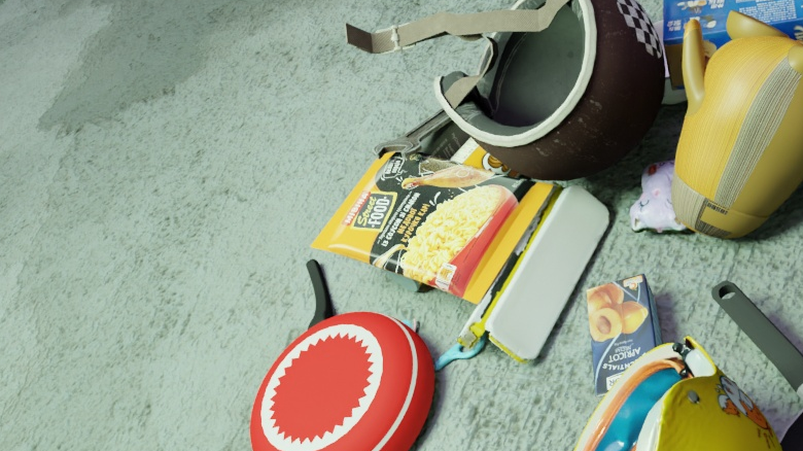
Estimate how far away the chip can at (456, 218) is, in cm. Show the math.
Edges: (380, 167), (513, 210)
Actual size across the view ≈ 16.1 cm
Apparent size = sqrt((513 - 380)^2 + (210 - 167)^2) = 140 px
Focal length ≈ 940 px
Depth = focal length * actual size / apparent size = 940 * 16.1 / 140 = 108.1 cm
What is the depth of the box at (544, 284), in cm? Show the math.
Edges: (577, 185), (468, 349)
Actual size across the view ≈ 20.6 cm
Apparent size = sqrt((577 - 468)^2 + (349 - 185)^2) = 197 px
Depth = focal length * actual size / apparent size = 940 * 20.6 / 197 = 98.3 cm
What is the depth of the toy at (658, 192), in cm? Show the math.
Edges: (658, 162), (658, 233)
Actual size across the view ≈ 7.4 cm
Apparent size = 233 - 162 = 71 px
Depth = focal length * actual size / apparent size = 940 * 7.4 / 71 = 98.0 cm
